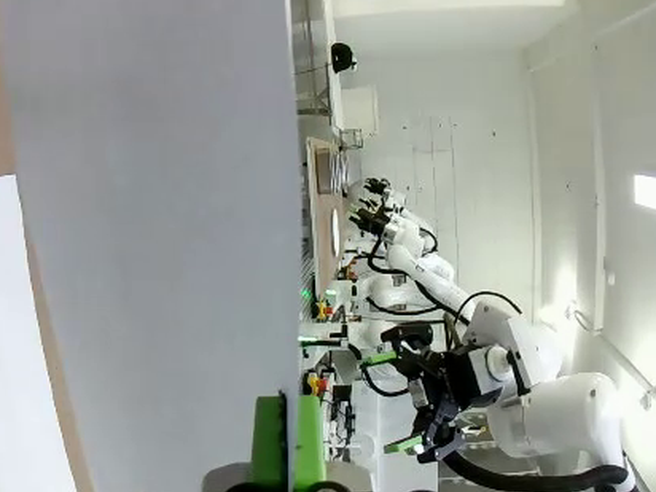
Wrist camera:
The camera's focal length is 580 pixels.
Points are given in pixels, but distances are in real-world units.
Prompt: Calculate the distance from the spot at pixel (599,2) to the spot at pixel (631,231). Answer in a sentence.
Response: Between the spot at pixel (599,2) and the spot at pixel (631,231), the distance is 1.46 m.

Prompt: How far is the spot at pixel (508,124) from where the picture was taken? Answer in a sentence.
Response: Measured from the camera, the spot at pixel (508,124) is 4.86 m away.

Prompt: Looking at this photo, what's the depth of the spot at pixel (429,104)? Answer in a sentence.
Response: The spot at pixel (429,104) has a depth from the camera of 4.87 m.

